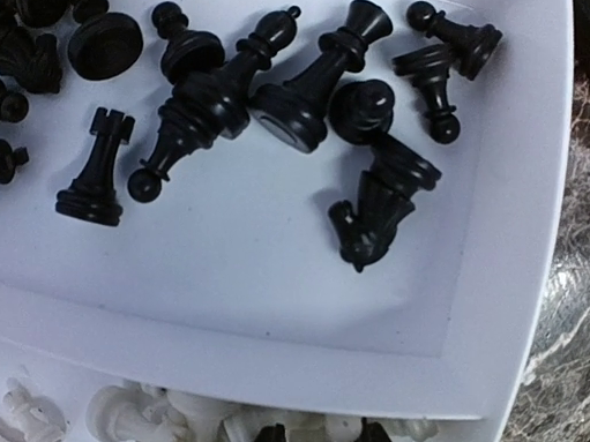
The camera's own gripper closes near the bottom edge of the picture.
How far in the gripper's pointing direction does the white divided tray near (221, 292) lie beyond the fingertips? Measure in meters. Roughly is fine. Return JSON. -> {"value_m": 0.02}
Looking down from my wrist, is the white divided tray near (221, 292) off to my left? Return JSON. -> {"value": true}
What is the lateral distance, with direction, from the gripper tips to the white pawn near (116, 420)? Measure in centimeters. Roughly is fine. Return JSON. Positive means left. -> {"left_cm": 6}
